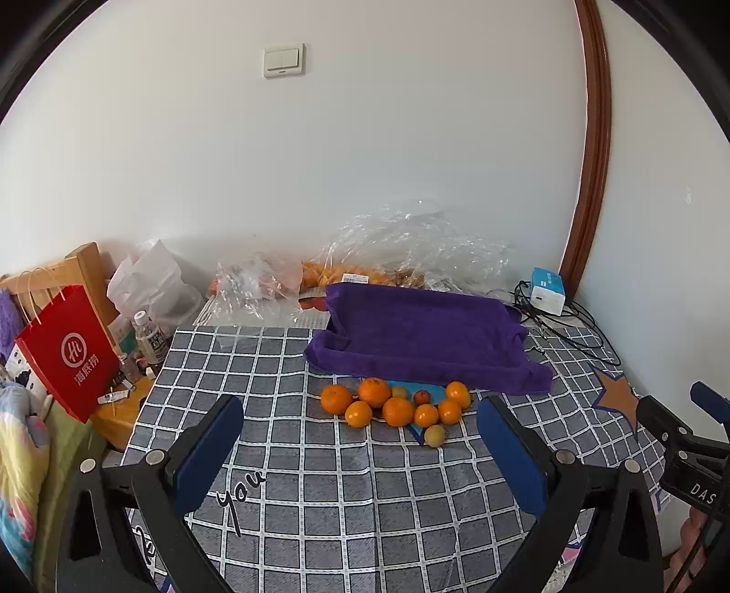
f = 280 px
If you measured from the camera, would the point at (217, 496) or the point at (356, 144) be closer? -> the point at (217, 496)
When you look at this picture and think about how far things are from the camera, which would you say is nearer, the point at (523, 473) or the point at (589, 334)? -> the point at (523, 473)
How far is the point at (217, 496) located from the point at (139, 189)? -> approx. 745 mm
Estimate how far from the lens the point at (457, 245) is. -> approx. 584 mm
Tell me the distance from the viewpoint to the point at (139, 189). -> approx. 514 mm
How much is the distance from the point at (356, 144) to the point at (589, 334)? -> approx. 689 mm
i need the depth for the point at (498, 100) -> approx. 449 mm
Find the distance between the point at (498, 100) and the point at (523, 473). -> approx. 726 mm
